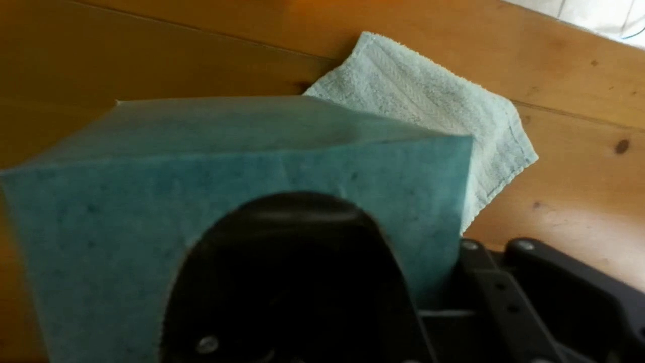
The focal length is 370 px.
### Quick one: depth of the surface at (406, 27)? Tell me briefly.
32.4 cm, roughly.

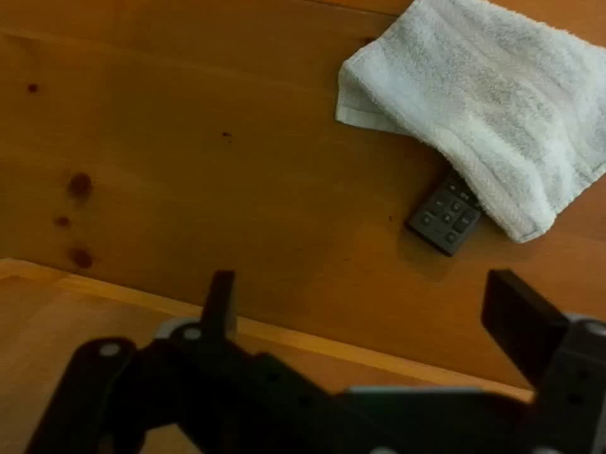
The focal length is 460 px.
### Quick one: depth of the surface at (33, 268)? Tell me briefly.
45.0 cm, roughly.

